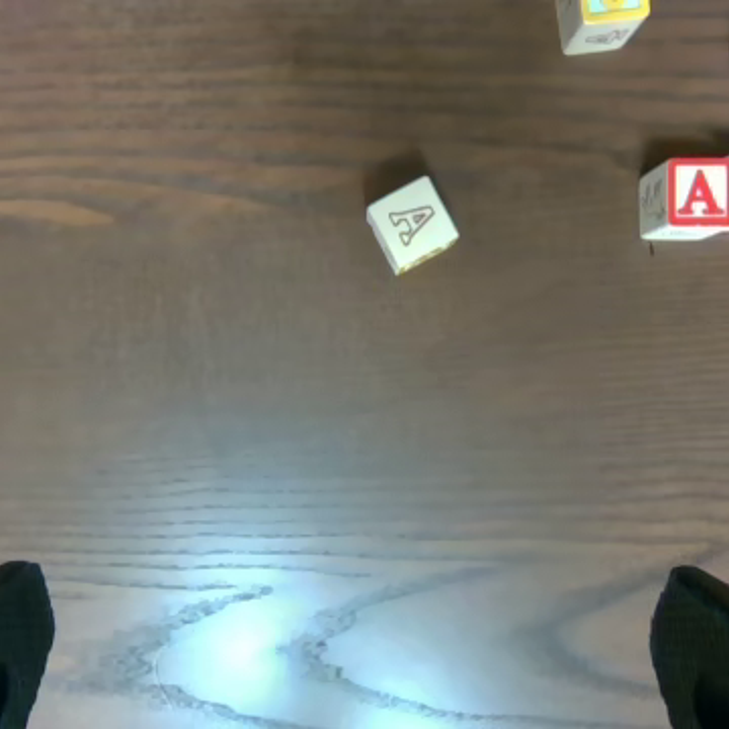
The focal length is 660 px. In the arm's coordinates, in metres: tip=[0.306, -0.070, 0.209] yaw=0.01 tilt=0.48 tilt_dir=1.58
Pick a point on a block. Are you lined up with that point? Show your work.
Block: at (703, 193)
Spot straight below the gripper: (340, 445)
Error right in the picture ≈ 0.155 m
Error up in the picture ≈ 0.113 m
Picture right, in the arm's axes = (cos(yaw), sin(yaw)) = (cos(0.01), sin(0.01)) = (1.000, 0.010)
Picture up, in the arm's axes = (-sin(yaw), cos(yaw)) = (-0.010, 1.000)
Move = error right × picture right + error up × picture up = 0.155 × (1.000, 0.010) + 0.113 × (-0.010, 1.000) = (0.154, 0.115) m
Target = tip + move = (0.306, -0.070) + (0.154, 0.115) = (0.460, 0.045) m
Distance to move = √(0.154² + 0.115²) = 0.192 m
Lined up (within 0.02 m)? 0.192 ≥ 0.02, so no
